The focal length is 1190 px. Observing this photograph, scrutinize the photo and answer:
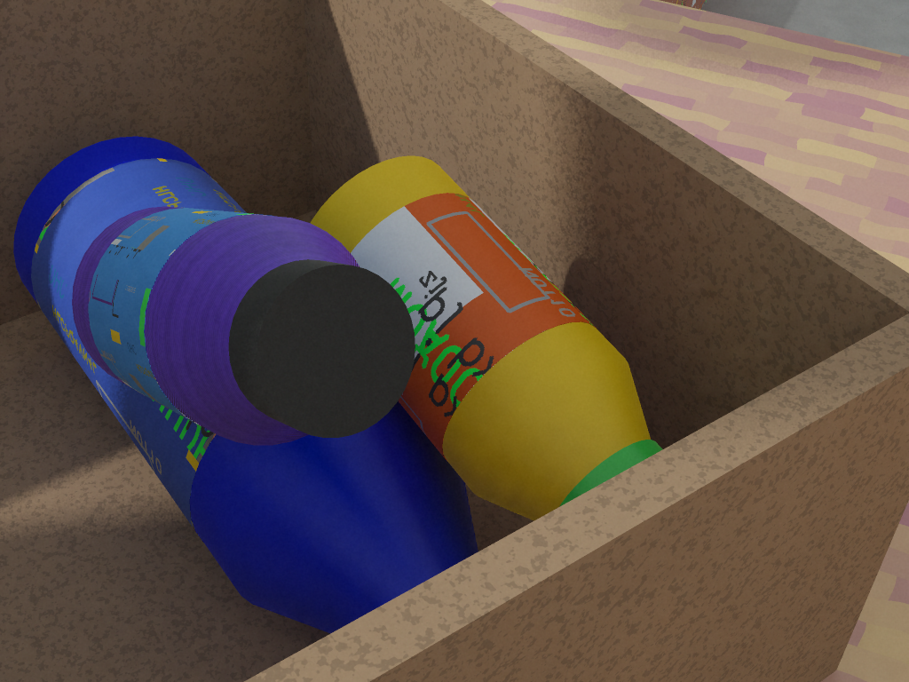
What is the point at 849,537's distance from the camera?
0.258 metres

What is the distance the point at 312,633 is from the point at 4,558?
0.090m

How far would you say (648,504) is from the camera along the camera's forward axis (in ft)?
0.640

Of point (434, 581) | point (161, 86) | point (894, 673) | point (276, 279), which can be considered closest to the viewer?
point (434, 581)

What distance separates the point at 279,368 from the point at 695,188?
0.119 meters

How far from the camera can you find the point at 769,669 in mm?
277

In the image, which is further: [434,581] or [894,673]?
[894,673]

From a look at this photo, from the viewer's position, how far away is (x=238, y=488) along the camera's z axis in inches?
10.94

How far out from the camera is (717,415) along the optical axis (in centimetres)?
29.7

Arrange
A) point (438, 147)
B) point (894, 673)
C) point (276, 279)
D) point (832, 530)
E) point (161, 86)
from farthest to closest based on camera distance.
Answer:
1. point (161, 86)
2. point (438, 147)
3. point (894, 673)
4. point (832, 530)
5. point (276, 279)

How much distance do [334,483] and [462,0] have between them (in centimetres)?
14.4

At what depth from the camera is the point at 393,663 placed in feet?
0.562

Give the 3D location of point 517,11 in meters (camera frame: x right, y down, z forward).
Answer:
(0.031, -0.164, 0.593)

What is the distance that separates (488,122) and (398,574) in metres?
0.133

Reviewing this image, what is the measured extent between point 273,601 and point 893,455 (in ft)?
0.474

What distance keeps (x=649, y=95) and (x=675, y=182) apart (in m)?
0.270

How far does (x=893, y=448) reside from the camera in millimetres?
243

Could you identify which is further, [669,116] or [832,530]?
[669,116]

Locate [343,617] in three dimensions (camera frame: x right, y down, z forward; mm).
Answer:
(-25, 63, 274)

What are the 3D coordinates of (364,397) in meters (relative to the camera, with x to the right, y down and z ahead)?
(-0.016, 0.010, 0.208)

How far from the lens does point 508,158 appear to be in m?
0.333

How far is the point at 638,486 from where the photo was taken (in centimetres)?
19.8
